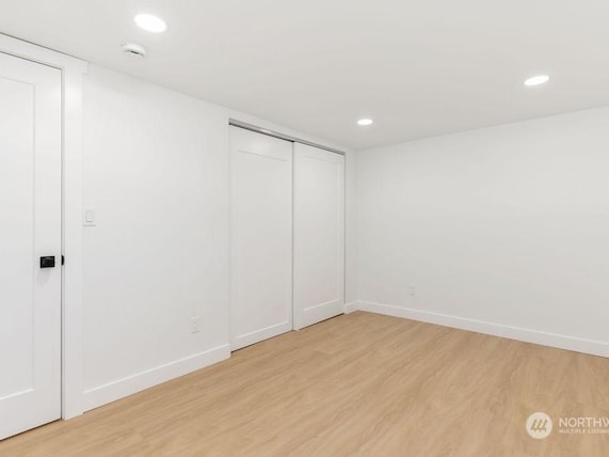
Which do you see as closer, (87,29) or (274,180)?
(87,29)

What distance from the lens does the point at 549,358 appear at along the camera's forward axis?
3.07 metres

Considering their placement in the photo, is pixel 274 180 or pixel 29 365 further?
pixel 274 180

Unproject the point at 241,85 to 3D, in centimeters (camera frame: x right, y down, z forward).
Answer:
(-51, -116, 270)

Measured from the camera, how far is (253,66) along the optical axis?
238 cm

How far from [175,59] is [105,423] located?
8.03 feet

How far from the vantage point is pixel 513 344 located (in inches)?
136

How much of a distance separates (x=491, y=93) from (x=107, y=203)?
125 inches

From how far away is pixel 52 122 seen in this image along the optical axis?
222 cm

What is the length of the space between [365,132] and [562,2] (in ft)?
8.10

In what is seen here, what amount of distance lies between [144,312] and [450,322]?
11.2ft

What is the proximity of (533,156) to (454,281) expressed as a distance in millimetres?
1651

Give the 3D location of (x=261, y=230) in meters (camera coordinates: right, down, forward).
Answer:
(-0.46, 0.02, 3.64)

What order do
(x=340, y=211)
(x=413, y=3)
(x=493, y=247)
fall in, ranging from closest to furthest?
(x=413, y=3), (x=493, y=247), (x=340, y=211)

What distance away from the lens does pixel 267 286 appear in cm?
370

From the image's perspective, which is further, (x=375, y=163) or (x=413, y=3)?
(x=375, y=163)

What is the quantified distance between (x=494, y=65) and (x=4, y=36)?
3125 millimetres

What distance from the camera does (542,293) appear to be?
3.43 metres

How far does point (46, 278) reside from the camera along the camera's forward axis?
219cm

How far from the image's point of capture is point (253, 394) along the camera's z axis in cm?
252

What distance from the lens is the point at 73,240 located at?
228 centimetres

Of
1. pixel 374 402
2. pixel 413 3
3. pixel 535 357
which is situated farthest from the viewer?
pixel 535 357

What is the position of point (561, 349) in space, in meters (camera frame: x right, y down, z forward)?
(2.62, 1.23, 3.28)
